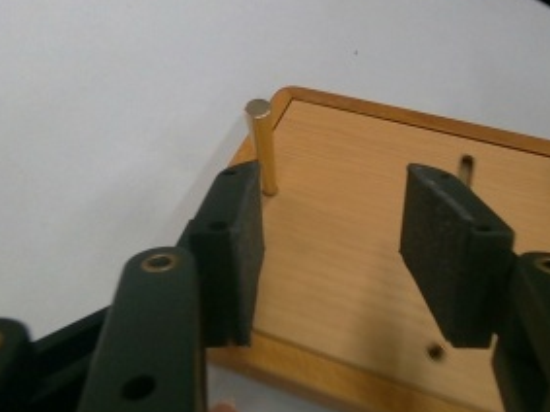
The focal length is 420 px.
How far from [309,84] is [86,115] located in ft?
0.36

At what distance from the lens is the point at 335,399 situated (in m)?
0.12

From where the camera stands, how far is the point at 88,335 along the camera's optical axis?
72 mm

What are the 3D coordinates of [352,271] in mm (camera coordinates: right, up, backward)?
(28, -23, -150)

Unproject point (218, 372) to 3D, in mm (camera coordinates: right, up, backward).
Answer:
(-18, -54, -138)

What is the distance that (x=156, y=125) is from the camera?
0.19 m

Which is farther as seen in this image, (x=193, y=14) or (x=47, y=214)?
(x=193, y=14)

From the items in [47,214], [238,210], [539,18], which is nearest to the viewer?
[238,210]

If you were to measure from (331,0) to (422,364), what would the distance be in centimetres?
23.5

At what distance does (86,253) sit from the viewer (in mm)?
155

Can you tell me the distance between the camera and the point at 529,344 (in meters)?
0.07

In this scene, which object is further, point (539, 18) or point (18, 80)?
point (539, 18)

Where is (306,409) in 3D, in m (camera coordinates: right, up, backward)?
(0.011, -0.069, -0.143)

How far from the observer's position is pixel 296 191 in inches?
6.91

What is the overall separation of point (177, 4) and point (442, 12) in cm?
19.2

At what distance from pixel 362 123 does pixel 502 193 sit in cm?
7.3

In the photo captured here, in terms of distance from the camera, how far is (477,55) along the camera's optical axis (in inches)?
11.17

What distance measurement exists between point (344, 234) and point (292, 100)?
88 millimetres

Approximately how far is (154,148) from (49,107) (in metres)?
0.05

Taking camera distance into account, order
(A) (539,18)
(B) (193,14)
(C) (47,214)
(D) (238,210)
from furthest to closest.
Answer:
(A) (539,18) > (B) (193,14) > (C) (47,214) > (D) (238,210)

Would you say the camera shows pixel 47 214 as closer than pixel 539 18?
Yes

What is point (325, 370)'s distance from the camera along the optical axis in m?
0.12

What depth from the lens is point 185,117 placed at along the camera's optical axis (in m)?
0.20
